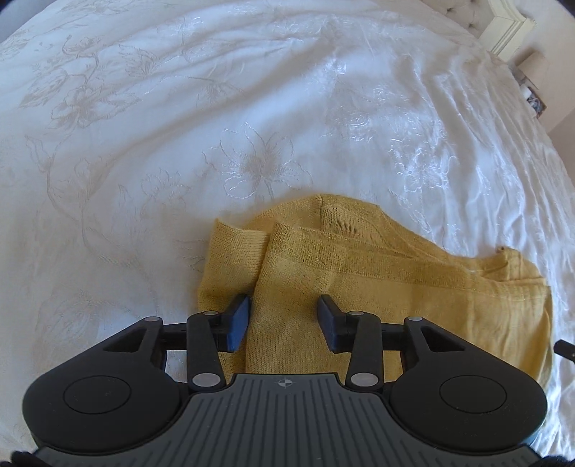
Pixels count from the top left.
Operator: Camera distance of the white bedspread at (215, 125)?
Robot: 0.182 metres
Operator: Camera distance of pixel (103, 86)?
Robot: 0.170 metres
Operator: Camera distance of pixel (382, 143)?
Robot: 0.228 metres
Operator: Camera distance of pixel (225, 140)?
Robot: 0.180 metres
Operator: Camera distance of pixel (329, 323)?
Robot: 0.108 metres
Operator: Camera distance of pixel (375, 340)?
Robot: 0.080 metres
